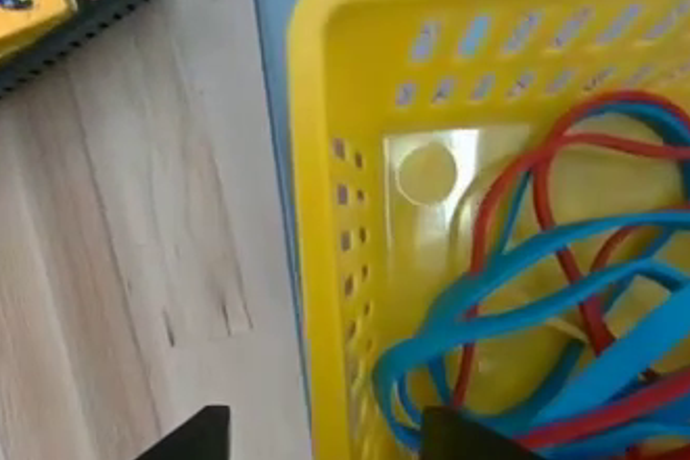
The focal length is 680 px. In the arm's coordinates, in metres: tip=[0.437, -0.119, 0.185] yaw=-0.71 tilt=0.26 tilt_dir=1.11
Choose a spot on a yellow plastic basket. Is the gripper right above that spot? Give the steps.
Yellow plastic basket: pixel (329, 251)
Spot straight below the gripper: (331, 433)
Error right in the picture: about -0.001 m
Error up in the picture: about 0.029 m
Picture right, in the arm's axes = (cos(yaw), sin(yaw)) = (cos(-0.71), sin(-0.71)) = (0.758, -0.652)
Picture up, in the arm's axes = (-sin(yaw), cos(yaw)) = (0.652, 0.758)
Move = error right * picture right + error up * picture up = -0.001 * (0.758, -0.652) + 0.029 * (0.652, 0.758) = (0.018, 0.023) m
Target = tip + move = (0.437, -0.119) + (0.018, 0.023) = (0.455, -0.096) m
Length of the move = sqrt(0.018^2 + 0.023^2) = 0.029 m
Lined up (within 0.02 m)? 0.029 >= 0.02, so no
